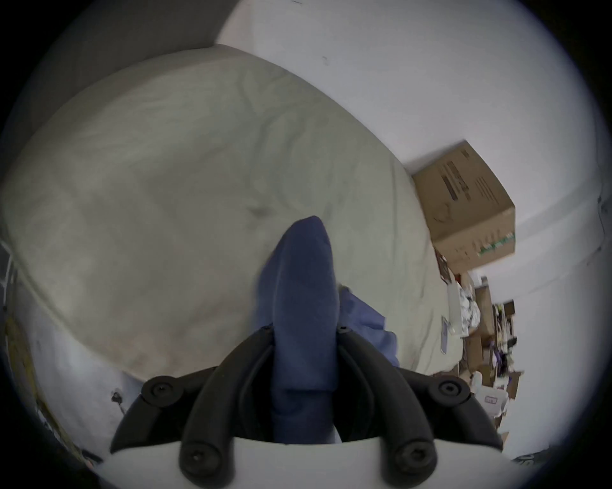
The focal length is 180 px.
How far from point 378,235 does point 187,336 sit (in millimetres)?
441

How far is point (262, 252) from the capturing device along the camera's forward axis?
23.6 cm

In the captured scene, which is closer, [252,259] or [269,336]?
[269,336]

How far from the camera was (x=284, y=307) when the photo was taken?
0.096 meters

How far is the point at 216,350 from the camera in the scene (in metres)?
0.158

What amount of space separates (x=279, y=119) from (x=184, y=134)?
251 mm

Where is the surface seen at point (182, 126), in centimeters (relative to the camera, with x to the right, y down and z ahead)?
(-21.4, -20.6, 22.1)

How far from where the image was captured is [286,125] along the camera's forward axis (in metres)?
0.389

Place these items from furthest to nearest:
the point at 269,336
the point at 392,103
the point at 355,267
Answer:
1. the point at 392,103
2. the point at 355,267
3. the point at 269,336

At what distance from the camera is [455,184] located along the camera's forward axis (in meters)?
0.778

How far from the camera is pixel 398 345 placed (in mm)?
342

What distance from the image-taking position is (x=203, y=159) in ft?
0.750

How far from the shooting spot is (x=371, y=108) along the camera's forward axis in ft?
2.624

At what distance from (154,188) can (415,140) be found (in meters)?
1.295

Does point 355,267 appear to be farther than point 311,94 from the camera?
No

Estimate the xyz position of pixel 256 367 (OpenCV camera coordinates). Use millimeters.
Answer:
(-22, 53, 66)

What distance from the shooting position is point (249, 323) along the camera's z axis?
0.629 ft

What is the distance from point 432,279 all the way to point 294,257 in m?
0.727

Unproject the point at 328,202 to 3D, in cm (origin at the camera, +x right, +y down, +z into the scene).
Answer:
(4.6, -8.8, 36.2)

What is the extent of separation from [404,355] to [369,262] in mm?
250

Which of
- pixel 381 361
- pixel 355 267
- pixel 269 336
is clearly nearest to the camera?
pixel 381 361

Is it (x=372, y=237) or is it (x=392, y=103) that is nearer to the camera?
(x=372, y=237)

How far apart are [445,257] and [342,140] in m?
0.874
